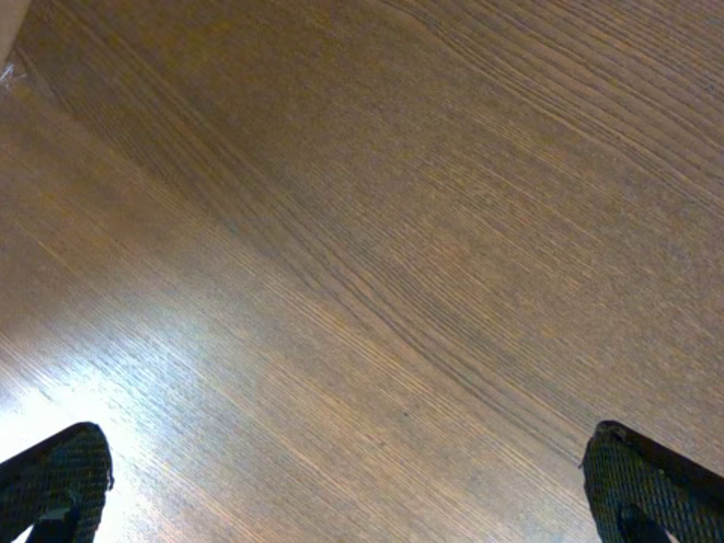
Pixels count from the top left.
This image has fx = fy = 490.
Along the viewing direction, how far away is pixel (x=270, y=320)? 33.7 centimeters
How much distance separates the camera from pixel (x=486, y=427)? 30.8 centimeters
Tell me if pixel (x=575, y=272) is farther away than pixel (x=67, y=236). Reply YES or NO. NO
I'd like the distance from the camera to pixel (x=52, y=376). 38.3 centimeters
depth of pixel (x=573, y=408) 29.6 centimeters
